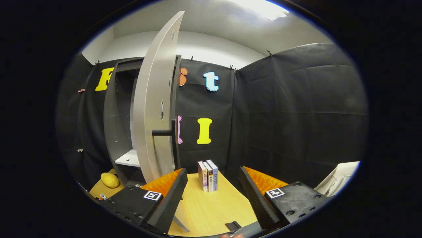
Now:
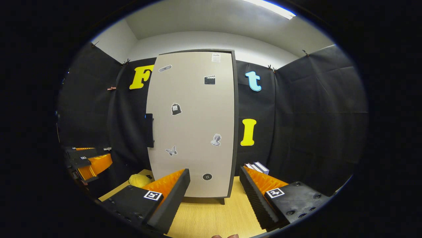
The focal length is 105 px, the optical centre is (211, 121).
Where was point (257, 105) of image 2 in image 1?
[213, 105]
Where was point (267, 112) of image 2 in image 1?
[223, 111]
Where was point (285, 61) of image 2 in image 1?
[248, 61]
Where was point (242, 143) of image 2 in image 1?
[198, 141]
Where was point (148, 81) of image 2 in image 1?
[110, 83]
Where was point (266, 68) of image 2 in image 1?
[227, 69]
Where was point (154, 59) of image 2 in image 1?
[120, 60]
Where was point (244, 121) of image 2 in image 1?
[199, 120]
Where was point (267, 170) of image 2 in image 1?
[216, 168]
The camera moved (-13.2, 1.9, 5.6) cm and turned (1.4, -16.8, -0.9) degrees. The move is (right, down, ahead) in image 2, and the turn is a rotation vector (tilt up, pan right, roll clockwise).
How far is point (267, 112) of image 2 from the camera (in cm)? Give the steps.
In image 1: (223, 111)
Lens distortion: too large to triangulate
Estimated depth ≈ 102.1 cm
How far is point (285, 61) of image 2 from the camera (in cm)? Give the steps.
In image 1: (248, 61)
Lens distortion: too large to triangulate
Estimated depth ≈ 116.0 cm
